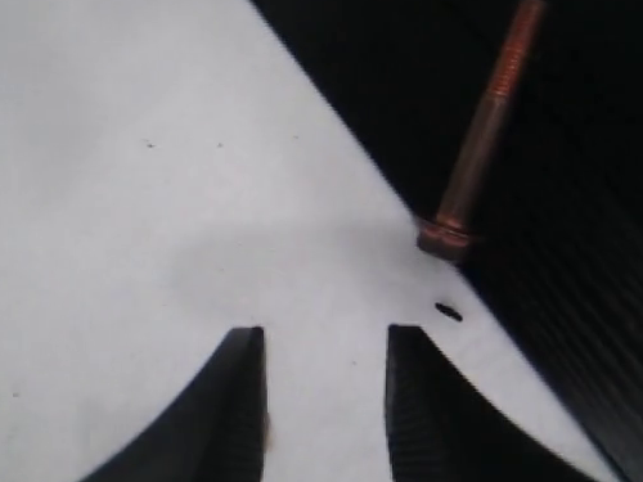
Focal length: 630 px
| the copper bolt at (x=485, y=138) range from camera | 19.1 cm |
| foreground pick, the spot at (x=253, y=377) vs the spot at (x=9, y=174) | The spot at (x=253, y=377) |
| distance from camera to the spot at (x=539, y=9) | 18.8 cm |
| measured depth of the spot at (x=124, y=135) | 25.4 cm |
